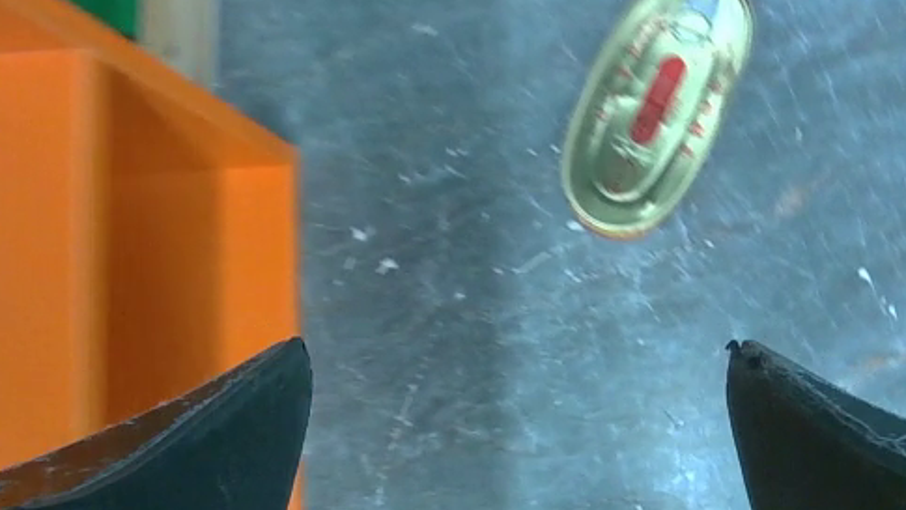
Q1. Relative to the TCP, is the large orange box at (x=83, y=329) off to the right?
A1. No.

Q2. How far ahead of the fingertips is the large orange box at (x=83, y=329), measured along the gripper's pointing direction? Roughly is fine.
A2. 6 centimetres.

